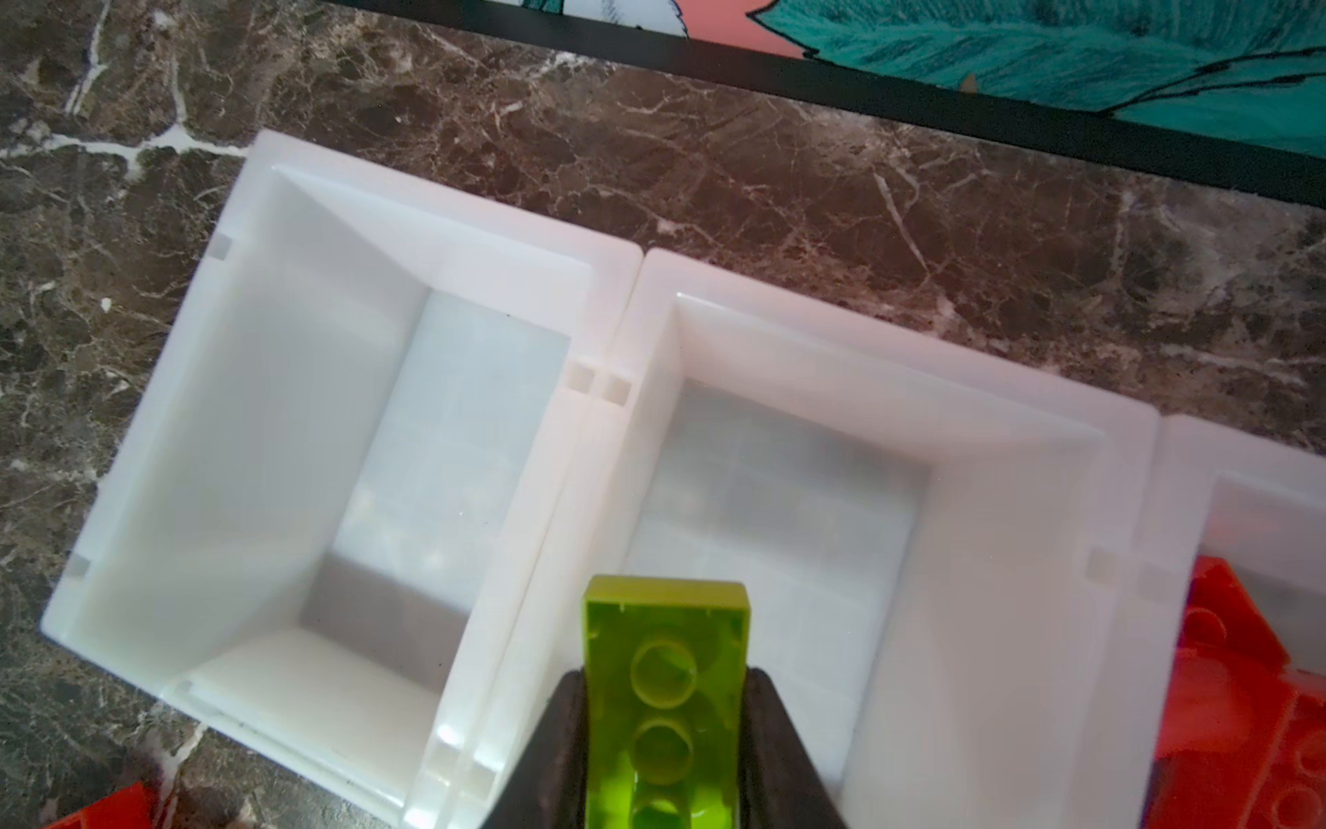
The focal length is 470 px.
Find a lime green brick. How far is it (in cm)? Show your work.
Location: (665, 629)
Edge pixels: (588, 702), (741, 702)
Size in pixels = 741 - 588 = 153 px
True size ≈ 2.6 cm
Distance = focal length · true size / size in pixels = 470 · 2.6 / 153 = 8.0 cm
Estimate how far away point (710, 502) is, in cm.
18.2
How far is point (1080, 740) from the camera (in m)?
0.093
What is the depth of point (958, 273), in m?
0.185
